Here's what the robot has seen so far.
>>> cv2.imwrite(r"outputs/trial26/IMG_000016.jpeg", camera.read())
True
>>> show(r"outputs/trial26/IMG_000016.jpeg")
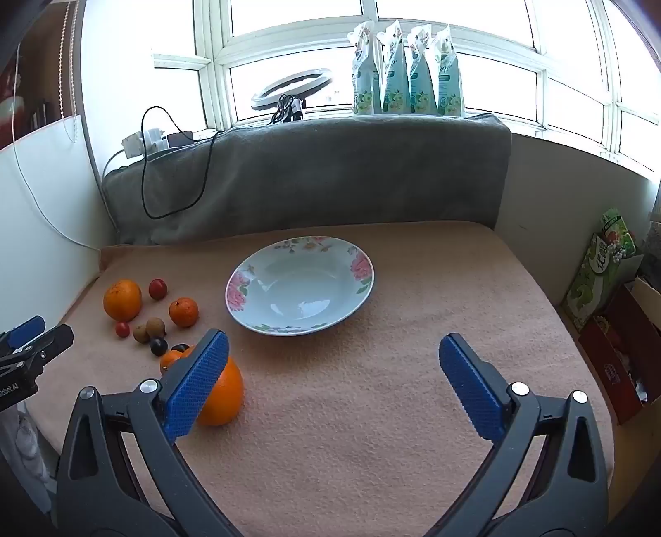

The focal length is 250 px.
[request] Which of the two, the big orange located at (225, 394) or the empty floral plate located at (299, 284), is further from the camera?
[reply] the empty floral plate
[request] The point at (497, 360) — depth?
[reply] 19.3 centimetres
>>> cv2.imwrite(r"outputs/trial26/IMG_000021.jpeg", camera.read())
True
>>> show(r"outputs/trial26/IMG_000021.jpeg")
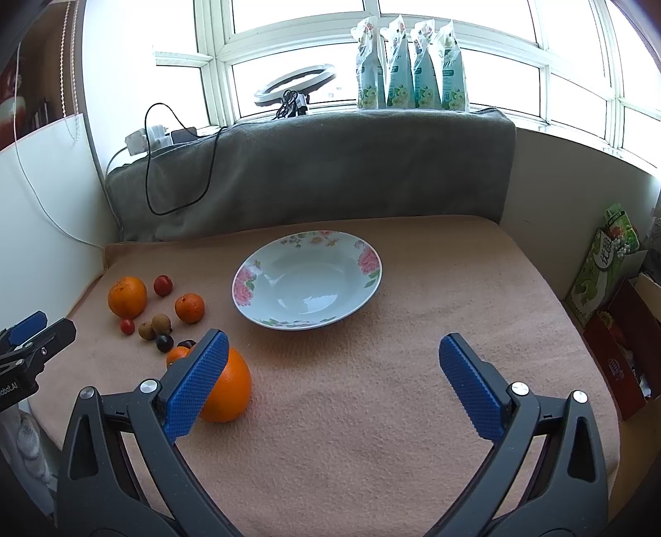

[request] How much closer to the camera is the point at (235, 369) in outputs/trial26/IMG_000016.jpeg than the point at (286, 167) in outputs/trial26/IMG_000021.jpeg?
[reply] 16.9 centimetres
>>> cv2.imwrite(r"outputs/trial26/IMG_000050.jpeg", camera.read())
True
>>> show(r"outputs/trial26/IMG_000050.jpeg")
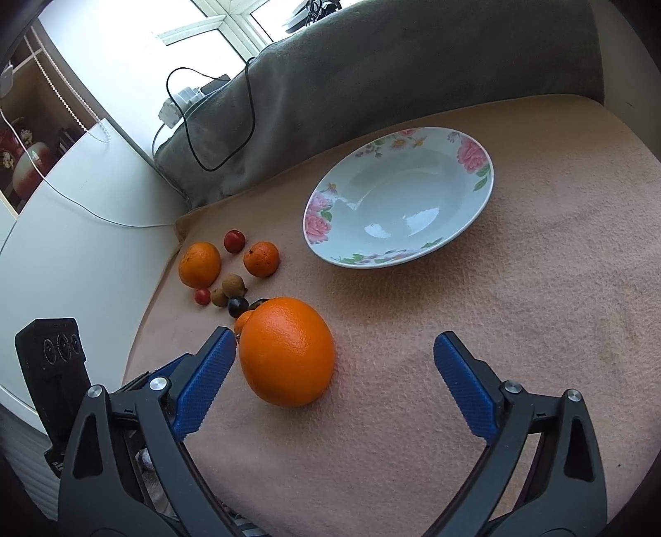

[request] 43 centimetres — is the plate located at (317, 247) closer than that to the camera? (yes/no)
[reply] yes
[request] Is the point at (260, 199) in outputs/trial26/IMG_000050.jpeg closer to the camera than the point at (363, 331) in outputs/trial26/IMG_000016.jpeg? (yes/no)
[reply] no
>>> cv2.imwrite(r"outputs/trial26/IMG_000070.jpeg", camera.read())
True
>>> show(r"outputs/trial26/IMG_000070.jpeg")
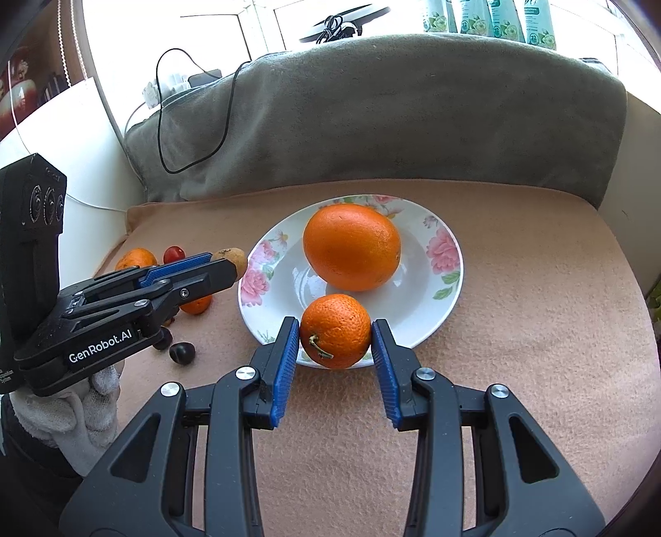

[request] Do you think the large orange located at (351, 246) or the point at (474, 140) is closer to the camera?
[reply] the large orange located at (351, 246)
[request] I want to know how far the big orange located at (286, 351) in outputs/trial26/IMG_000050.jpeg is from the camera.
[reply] 13.3 centimetres
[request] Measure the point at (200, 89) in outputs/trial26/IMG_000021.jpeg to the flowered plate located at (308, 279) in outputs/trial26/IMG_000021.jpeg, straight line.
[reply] 108.4 centimetres
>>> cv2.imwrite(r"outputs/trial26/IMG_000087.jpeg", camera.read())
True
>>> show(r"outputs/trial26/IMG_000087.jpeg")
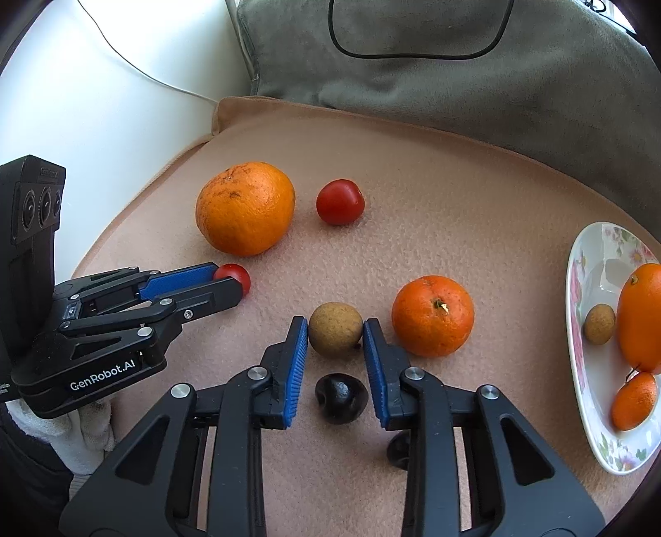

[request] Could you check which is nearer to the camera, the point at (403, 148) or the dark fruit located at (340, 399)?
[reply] the dark fruit located at (340, 399)
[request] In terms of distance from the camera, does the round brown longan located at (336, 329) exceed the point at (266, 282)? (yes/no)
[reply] no
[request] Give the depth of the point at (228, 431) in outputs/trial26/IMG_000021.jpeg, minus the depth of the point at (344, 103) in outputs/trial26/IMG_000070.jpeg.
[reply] -5.9 centimetres
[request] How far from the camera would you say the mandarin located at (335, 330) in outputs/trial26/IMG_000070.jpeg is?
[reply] 10.5 centimetres
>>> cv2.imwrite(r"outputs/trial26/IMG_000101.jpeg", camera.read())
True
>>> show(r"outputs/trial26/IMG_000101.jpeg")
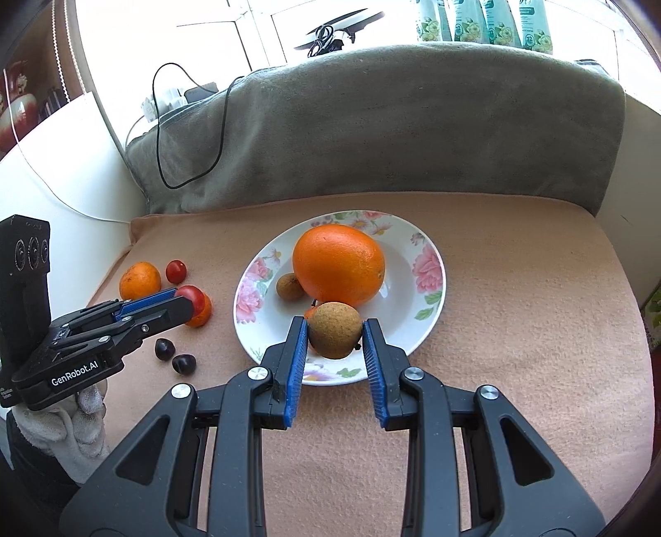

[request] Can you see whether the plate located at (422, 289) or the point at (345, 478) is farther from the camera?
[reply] the plate located at (422, 289)
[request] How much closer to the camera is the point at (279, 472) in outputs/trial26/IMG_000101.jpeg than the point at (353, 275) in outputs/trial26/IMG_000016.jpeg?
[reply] 18.0 centimetres
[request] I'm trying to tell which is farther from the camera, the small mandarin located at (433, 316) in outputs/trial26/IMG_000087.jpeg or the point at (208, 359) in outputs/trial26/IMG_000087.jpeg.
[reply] the point at (208, 359) in outputs/trial26/IMG_000087.jpeg
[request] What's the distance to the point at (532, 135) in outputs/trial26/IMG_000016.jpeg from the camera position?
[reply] 29.9 centimetres
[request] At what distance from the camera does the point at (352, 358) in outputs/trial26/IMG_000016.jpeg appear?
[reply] 23.0 centimetres
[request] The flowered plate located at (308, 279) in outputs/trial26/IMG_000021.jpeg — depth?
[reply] 32.4 centimetres
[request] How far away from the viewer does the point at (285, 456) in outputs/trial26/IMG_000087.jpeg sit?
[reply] 9.6 centimetres
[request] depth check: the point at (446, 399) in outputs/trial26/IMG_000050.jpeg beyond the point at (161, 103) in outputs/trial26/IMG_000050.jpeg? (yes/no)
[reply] no
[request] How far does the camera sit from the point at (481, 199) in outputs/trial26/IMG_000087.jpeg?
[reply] 16.8 centimetres
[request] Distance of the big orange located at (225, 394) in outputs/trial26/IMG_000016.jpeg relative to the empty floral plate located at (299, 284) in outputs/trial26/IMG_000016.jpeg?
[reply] 18.0 centimetres
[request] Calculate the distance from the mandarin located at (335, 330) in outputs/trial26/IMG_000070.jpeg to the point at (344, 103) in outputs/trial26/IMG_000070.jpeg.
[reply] 22.9 centimetres
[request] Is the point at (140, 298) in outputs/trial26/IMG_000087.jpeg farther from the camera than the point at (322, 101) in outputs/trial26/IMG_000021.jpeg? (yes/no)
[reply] no
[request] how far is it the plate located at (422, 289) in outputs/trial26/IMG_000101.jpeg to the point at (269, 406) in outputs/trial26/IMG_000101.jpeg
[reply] 14.8 centimetres
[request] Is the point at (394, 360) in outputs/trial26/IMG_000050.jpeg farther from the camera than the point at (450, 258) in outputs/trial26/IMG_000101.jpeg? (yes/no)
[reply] no
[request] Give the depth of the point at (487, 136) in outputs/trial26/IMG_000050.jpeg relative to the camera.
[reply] 21.2 centimetres
